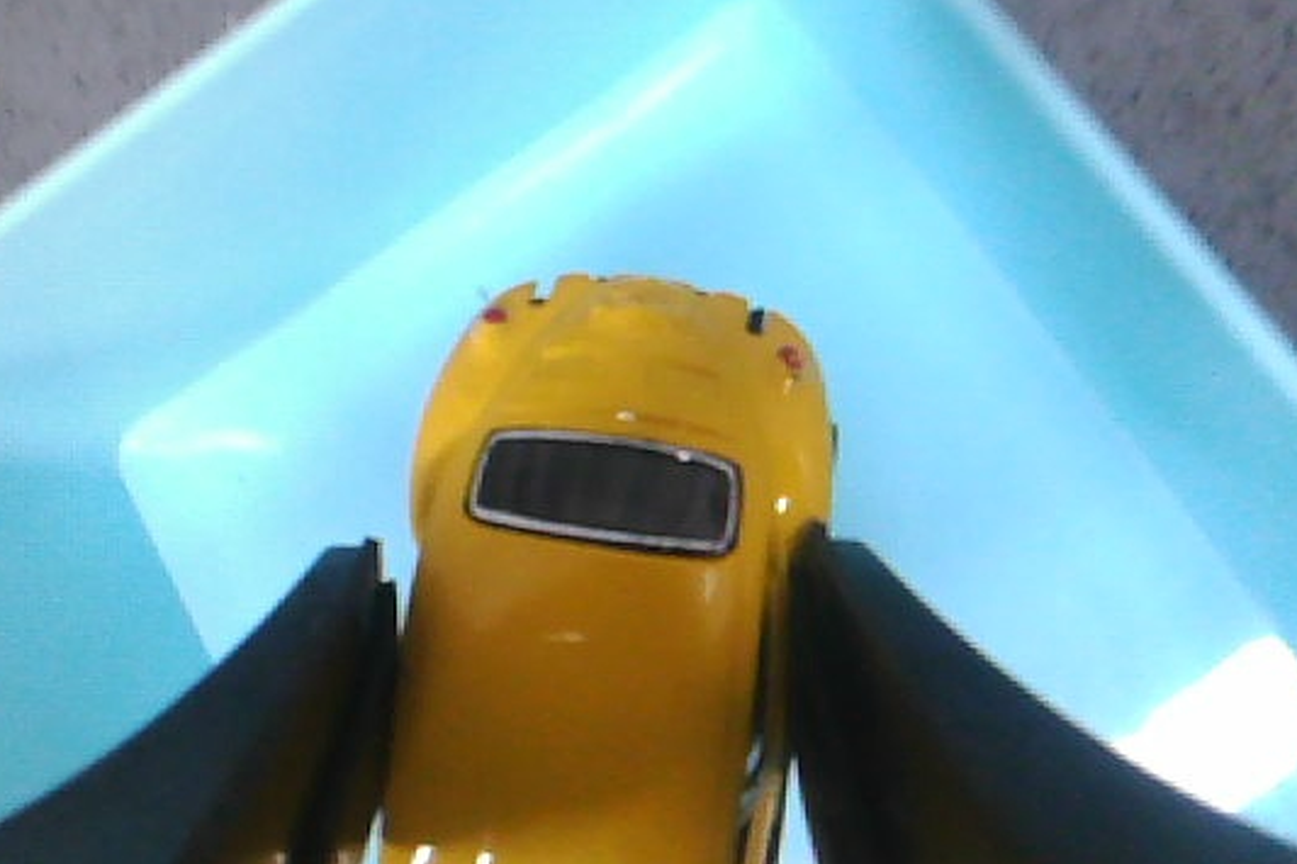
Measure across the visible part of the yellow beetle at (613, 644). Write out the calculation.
Physical size ≈ 3.6 cm
Edge pixels: (409, 621), (778, 663)
Size in pixels = sqrt((778 - 409)^2 + (663 - 621)^2) = 371 px
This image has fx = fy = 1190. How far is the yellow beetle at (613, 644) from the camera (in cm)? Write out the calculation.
Depth = focal length * physical size / size in pixels = 1190 * 3.6 / 371 = 11.5 cm
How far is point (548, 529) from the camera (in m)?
0.112
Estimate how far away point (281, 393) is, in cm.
31.9
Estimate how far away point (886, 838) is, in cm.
9.0
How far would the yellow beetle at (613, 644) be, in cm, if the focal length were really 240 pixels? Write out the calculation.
Depth = focal length * physical size / size in pixels = 240 * 3.6 / 371 = 2.3 cm
